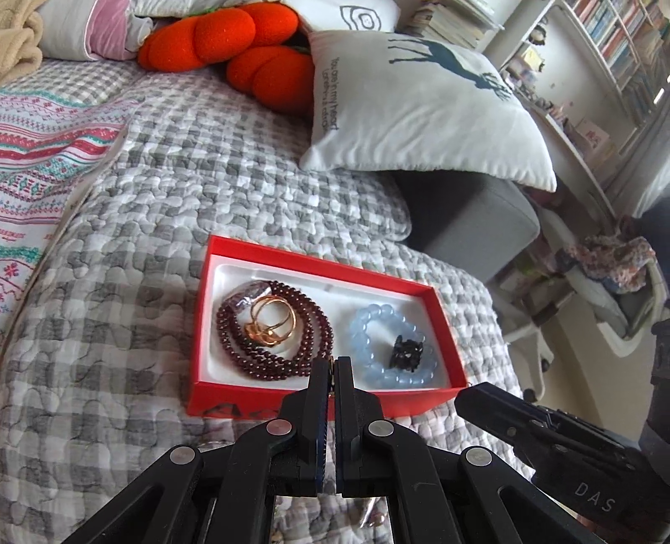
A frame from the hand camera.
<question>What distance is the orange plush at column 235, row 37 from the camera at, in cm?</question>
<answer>42.5 cm</answer>
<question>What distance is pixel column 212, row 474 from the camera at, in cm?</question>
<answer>6.2 cm</answer>
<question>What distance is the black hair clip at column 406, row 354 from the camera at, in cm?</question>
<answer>20.0 cm</answer>
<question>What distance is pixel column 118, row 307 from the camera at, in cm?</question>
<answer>16.7 cm</answer>
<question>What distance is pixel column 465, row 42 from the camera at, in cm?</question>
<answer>62.9 cm</answer>
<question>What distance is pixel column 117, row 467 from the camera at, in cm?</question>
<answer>11.0 cm</answer>
